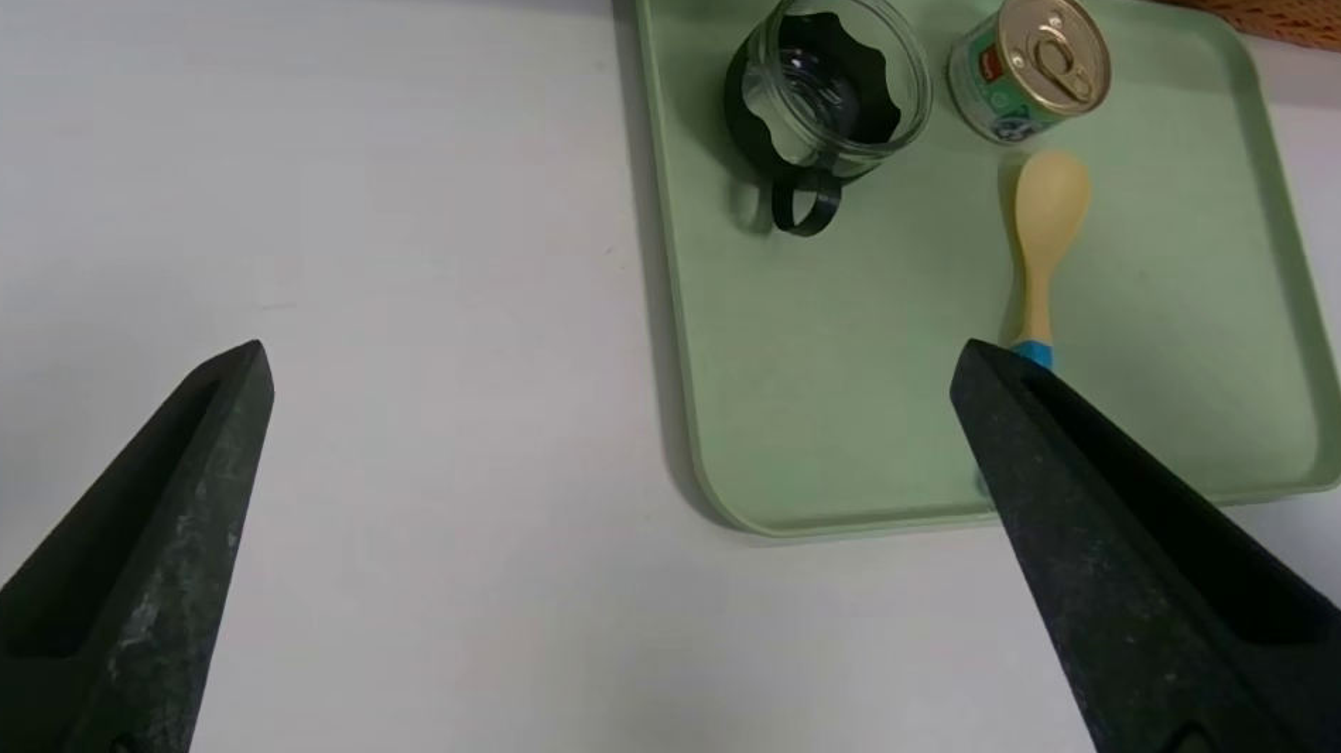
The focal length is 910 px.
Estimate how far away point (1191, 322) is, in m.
0.45
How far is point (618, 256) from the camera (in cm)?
36.0
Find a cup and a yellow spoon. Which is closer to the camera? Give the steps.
Cup: at (831, 86), depth ≈ 38.7 cm
Yellow spoon: at (1050, 185), depth ≈ 43.2 cm
Comparison: 38.7 < 43.2
Closer: cup
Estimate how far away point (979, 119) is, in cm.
42.9
